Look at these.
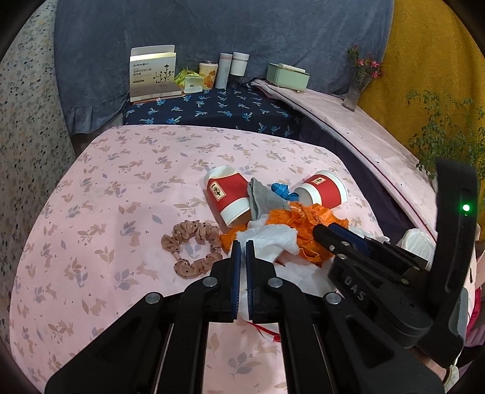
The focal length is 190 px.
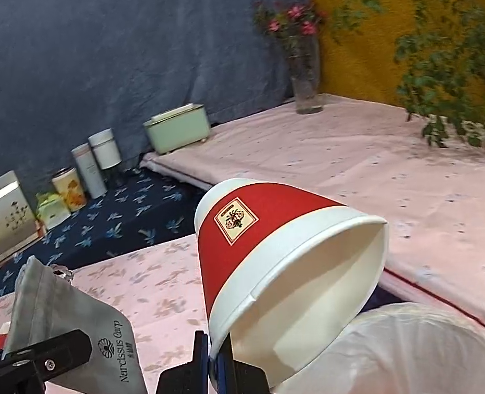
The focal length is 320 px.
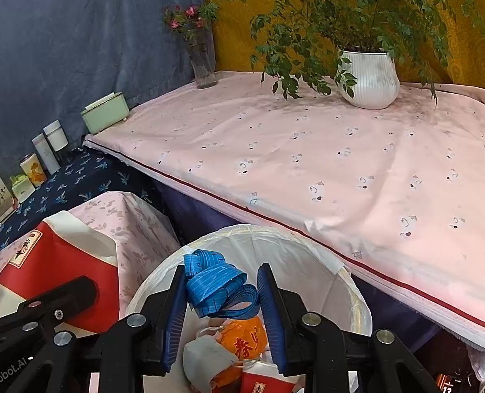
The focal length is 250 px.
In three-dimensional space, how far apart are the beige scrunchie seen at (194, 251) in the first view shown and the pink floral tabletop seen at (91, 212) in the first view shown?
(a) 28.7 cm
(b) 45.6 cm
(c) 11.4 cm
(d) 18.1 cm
d
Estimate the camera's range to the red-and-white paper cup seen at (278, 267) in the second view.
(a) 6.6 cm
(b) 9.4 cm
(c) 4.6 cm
b
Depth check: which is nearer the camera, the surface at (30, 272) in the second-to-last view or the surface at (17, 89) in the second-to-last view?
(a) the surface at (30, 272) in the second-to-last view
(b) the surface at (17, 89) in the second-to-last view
a
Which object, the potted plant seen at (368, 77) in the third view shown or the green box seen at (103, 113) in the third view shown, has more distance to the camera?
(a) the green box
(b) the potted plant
a
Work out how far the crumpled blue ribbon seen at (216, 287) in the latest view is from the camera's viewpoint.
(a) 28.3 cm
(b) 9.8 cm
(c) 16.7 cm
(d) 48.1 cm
b
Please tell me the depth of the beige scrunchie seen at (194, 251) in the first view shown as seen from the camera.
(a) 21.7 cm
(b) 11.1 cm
a
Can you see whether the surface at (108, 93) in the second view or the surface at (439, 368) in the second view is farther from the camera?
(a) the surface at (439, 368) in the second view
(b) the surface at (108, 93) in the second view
b
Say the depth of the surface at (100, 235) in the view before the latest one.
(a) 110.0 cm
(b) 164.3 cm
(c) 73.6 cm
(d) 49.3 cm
c
